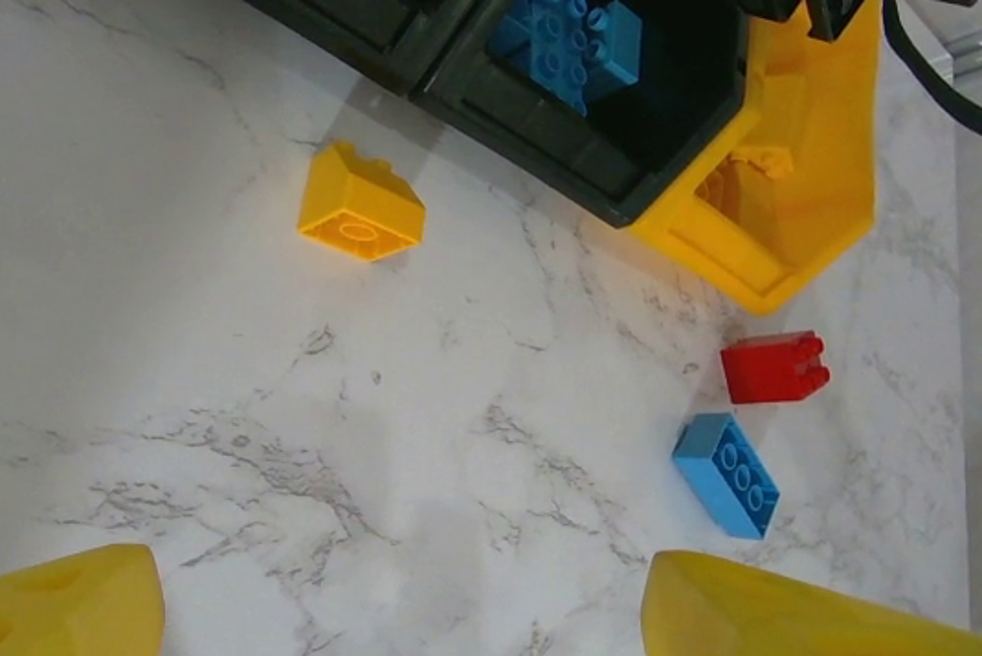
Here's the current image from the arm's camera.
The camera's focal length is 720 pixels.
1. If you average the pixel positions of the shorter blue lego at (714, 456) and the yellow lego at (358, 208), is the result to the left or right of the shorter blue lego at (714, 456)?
left
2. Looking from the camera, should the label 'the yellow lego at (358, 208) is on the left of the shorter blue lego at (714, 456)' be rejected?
no
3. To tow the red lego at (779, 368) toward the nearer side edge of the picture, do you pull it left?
no
